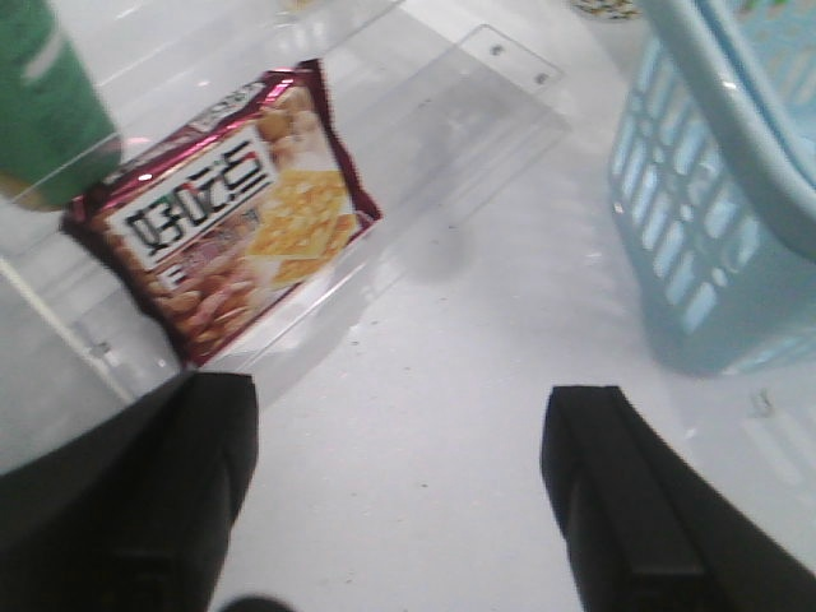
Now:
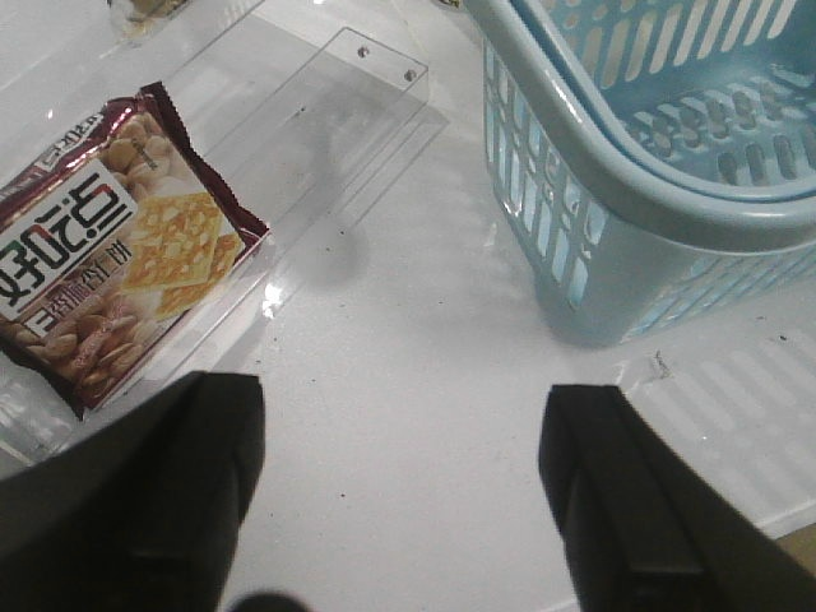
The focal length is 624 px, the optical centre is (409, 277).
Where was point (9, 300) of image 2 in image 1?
[150, 251]
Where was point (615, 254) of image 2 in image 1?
[755, 284]
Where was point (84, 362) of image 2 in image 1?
[201, 320]
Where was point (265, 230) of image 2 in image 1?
[379, 215]
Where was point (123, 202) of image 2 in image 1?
[265, 170]
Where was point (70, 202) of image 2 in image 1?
[220, 164]
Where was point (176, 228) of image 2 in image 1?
[304, 203]
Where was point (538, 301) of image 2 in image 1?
[645, 322]
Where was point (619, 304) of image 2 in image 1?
[743, 336]
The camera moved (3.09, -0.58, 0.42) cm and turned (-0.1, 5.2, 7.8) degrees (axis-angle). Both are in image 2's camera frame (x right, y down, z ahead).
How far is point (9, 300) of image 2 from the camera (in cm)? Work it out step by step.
Match in image 1: (150, 251)
Lens distortion: small
Corrected for the turn = (150, 251) rotated by (0.1, -5.2, -7.8) degrees = (80, 290)
Parallax in x = 80 - 9 = 71 px
Pixels from centre = 80 - 409 = -329 px
Depth = (focal length * move right - pixels from centre * move ahead) / parallax = (624 * 3.09 - (-329) * 0.42) / 71 = (1928.16 - (-138.18)) / 71 = 2066.34 / 71 = 29.1 cm
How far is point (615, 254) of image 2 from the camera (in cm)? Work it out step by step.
Match in image 1: (755, 284)
Lens distortion: small
Corrected for the turn = (755, 284) rotated by (0.1, -5.2, -7.8) degrees = (682, 241)
Parallax in x = 682 - 615 = 67 px
Pixels from centre = 682 - 409 = 273 px
Depth = (focal length * move right - pixels from centre * move ahead) / parallax = (624 * 3.09 - 273 * 0.42) / 67 = (1928.16 - 114.66) / 67 = 1813.5 / 67 = 27.1 cm
